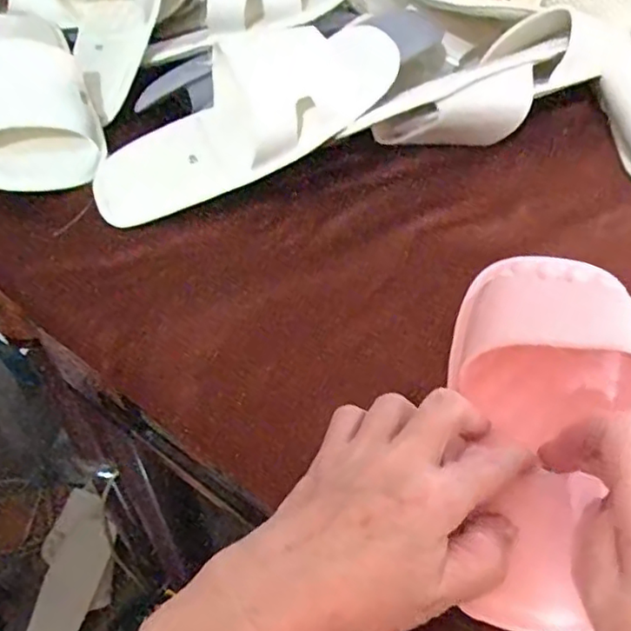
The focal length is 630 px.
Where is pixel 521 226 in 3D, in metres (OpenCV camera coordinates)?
(0.160, -0.069, 0.488)

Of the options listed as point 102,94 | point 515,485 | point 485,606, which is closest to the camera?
point 485,606

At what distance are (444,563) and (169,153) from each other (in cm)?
38.6

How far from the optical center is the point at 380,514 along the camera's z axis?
0.829 feet

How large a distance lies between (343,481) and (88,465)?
1.989 ft

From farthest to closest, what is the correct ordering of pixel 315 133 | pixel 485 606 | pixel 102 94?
pixel 102 94
pixel 315 133
pixel 485 606

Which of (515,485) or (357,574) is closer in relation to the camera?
(357,574)

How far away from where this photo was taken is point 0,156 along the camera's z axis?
520mm

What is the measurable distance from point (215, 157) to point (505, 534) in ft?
1.198

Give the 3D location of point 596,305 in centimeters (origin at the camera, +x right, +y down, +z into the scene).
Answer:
(16.8, -0.6, 37.6)

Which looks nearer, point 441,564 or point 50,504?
point 441,564

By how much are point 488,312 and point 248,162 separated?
0.234m

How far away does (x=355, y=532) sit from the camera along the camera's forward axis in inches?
9.75

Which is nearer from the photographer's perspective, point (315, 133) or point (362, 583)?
point (362, 583)

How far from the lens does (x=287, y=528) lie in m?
0.257

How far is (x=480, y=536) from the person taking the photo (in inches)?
10.46

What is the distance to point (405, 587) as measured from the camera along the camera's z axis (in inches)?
9.58

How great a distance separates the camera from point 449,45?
0.628m

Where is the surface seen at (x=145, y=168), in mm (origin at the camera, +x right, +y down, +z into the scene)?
(-138, -120, 512)

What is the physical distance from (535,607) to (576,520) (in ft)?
0.150

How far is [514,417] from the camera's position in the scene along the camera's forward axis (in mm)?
336

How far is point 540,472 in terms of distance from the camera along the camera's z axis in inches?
12.12

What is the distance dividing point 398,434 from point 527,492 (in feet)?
0.236
